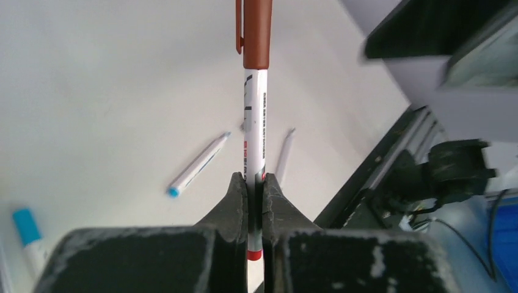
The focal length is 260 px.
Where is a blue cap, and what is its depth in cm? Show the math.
Position in the image: (22, 216)
Endpoints: (19, 210), (32, 241)
Apparent size = √((32 − 19)² + (241 − 210)²) = 34 px
Real size ≈ 2.9 cm
Distance = focal length × real size ÷ apparent size = 260 × 2.9 ÷ 34 = 22.2 cm
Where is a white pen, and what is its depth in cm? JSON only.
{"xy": [180, 183], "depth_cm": 29.7}
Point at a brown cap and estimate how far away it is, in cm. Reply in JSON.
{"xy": [254, 42], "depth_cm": 10.4}
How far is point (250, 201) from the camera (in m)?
0.100
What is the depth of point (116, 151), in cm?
27.7
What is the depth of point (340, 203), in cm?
42.3
